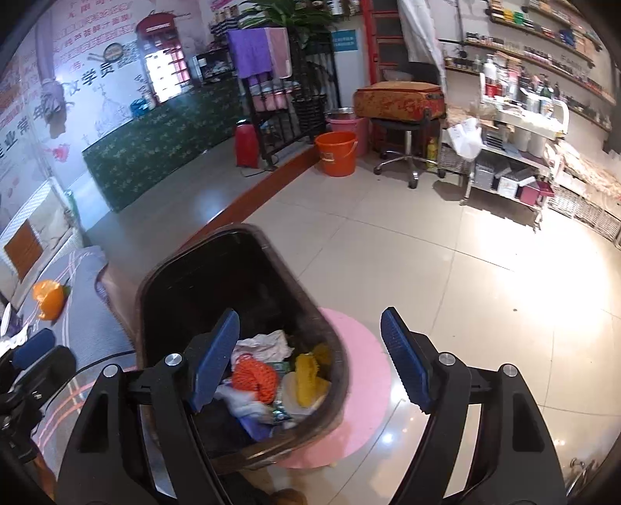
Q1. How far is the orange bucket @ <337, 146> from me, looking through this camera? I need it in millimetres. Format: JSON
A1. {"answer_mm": 1408}

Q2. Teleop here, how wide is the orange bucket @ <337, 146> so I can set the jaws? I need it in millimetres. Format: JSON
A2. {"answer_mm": 242}

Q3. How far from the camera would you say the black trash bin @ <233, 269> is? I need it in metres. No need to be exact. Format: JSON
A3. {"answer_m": 0.36}

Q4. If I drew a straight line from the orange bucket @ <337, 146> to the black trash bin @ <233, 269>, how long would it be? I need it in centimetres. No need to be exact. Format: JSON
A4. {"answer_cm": 129}

